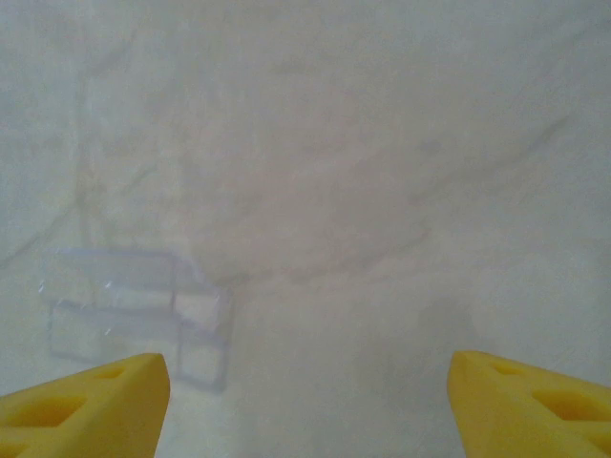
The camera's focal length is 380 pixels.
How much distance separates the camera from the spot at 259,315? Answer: 9.5 in
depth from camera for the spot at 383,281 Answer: 8.7 in
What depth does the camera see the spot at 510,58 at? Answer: 8.7 in
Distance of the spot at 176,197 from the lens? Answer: 11.2 in
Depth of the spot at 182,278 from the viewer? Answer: 10.6 in
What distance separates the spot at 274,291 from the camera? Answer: 9.5 in
